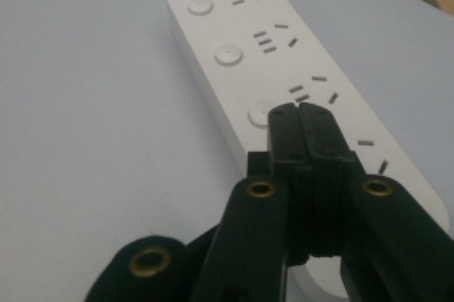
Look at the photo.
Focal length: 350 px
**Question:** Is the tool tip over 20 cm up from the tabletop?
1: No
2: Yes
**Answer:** 1

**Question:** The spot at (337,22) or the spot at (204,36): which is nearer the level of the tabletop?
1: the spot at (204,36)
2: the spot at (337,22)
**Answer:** 2

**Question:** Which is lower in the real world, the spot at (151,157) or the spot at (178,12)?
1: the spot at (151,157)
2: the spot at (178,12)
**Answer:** 1

